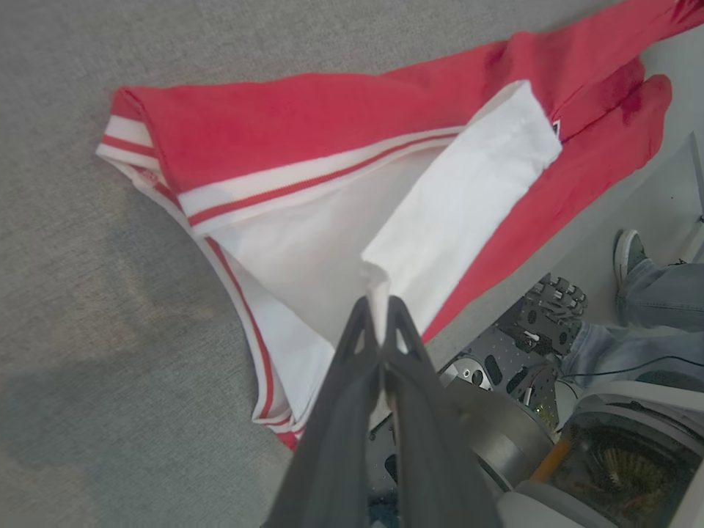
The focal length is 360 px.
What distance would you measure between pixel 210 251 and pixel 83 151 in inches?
2.45

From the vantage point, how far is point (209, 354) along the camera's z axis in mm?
186

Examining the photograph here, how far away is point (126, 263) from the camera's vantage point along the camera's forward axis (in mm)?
165

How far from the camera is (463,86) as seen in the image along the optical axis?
233 millimetres

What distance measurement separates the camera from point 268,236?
0.173 meters

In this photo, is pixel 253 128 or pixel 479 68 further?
pixel 479 68

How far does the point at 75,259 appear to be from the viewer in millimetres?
156

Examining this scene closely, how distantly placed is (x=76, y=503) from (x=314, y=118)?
0.211m

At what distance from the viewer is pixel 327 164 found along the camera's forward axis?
0.190 meters

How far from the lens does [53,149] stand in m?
0.150

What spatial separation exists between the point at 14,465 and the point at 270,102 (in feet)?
0.625

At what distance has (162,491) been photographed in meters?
0.180

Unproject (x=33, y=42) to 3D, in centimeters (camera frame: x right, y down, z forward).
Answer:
(-12.3, -8.5, 14.6)

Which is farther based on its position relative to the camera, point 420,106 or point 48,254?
point 420,106

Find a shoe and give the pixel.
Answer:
[627,252]

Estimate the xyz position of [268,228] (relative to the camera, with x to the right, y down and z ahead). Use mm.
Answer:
(-39, -16, 175)

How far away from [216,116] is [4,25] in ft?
0.264
